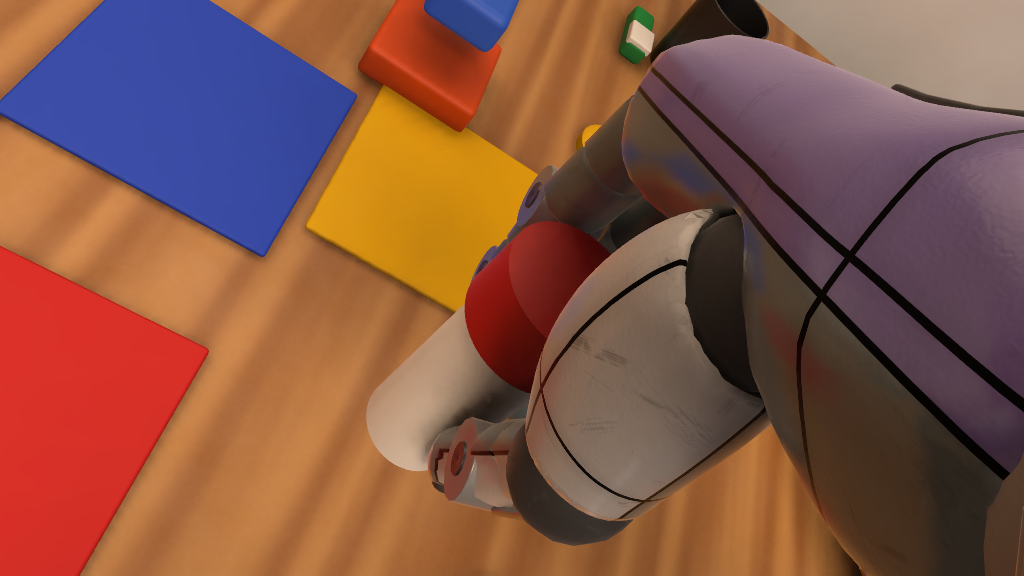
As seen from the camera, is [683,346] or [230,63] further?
[230,63]

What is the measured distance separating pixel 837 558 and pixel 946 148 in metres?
0.546

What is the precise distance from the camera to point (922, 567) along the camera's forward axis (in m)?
0.063

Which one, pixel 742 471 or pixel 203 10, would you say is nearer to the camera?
pixel 203 10

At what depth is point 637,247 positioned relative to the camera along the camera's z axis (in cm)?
9.7

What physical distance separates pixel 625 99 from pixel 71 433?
0.486 metres

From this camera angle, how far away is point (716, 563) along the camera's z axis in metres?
0.480

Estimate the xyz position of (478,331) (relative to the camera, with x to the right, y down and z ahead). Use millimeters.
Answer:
(-7, 8, 151)

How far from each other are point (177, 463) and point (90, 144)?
0.164 m

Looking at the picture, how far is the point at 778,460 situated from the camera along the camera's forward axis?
55.4cm

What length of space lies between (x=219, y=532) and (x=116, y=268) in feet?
0.434

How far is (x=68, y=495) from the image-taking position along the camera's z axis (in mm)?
311

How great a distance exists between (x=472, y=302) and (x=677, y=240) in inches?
2.68

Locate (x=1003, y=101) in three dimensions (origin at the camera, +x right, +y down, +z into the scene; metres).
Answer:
(0.627, -0.238, 0.991)

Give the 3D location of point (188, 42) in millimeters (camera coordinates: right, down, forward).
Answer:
(-183, -139, 439)

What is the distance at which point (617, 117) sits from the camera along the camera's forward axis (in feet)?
0.476

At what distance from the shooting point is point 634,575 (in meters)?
0.444

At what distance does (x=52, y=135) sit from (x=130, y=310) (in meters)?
0.097

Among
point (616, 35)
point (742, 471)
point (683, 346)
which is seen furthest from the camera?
point (616, 35)

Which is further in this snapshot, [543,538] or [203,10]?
[203,10]

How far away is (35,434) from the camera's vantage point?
31.4 centimetres

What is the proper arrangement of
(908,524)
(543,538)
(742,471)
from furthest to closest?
(742,471), (543,538), (908,524)

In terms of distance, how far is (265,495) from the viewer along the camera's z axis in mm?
355
